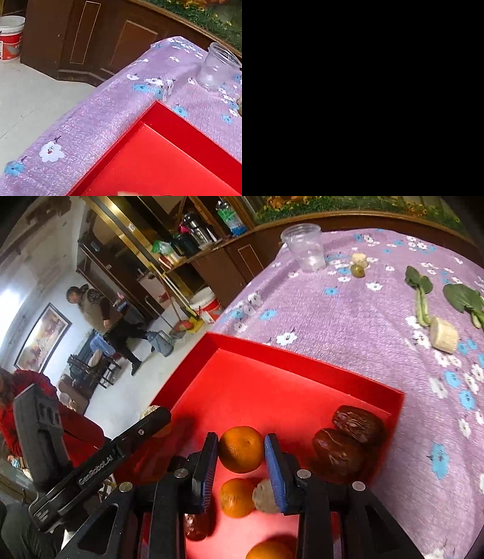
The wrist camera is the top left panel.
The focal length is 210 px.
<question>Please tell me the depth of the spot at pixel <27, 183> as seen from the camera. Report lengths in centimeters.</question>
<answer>Approximately 13.9 cm.</answer>
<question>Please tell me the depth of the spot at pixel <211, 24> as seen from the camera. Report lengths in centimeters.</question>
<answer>Approximately 116.6 cm.</answer>
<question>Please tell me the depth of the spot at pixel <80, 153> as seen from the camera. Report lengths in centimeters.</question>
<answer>Approximately 17.4 cm.</answer>
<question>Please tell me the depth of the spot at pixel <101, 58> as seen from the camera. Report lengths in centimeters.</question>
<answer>Approximately 151.5 cm.</answer>
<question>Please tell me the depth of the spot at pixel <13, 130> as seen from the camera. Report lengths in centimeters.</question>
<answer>Approximately 107.1 cm.</answer>
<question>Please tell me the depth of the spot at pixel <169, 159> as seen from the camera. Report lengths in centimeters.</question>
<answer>Approximately 19.7 cm.</answer>
